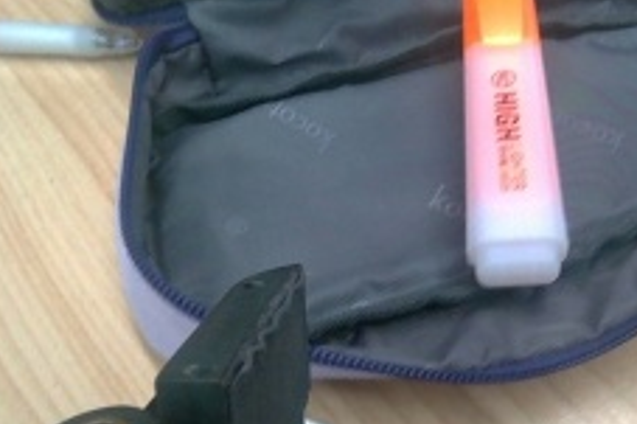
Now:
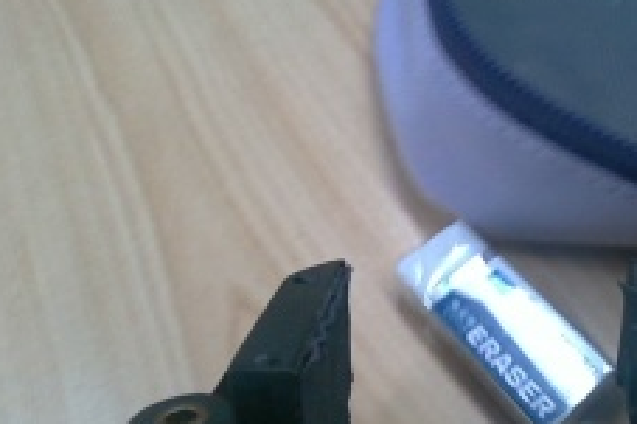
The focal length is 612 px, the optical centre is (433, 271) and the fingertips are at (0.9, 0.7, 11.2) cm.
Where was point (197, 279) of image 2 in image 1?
out of view
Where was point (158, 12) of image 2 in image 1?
out of view
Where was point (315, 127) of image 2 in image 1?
[72, 279]
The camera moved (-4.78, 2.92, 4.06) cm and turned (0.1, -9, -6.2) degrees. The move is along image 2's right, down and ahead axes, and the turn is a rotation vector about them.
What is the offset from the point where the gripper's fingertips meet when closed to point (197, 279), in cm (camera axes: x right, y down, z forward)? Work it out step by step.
In image 1: out of view, so can't triangulate
Depth by eye ≈ 13.4 cm
Right of the camera = (x - centre x) * depth / focal length = (197 - 433) * 13.4 / 612 = -5.2 cm
Down from the camera = (y - centre y) * depth / focal length = (279 - 271) * 13.4 / 612 = 0.2 cm
Offset = (right, down, depth) - fingertips = (-5.2, 0.2, 13.4) - (0.9, 0.7, 11.2) = (-6.1, -0.5, 2.2) cm
Between the fingers? no
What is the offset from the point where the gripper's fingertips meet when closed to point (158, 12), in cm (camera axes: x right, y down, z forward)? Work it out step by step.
In image 1: out of view, so can't triangulate
Depth by eye ≈ 18.7 cm
Right of the camera = (x - centre x) * depth / focal length = (158 - 433) * 18.7 / 612 = -8.4 cm
Down from the camera = (y - centre y) * depth / focal length = (12 - 271) * 18.7 / 612 = -7.9 cm
Offset = (right, down, depth) - fingertips = (-8.4, -7.9, 18.7) - (0.9, 0.7, 11.2) = (-9.3, -8.6, 7.5) cm
Between the fingers? no
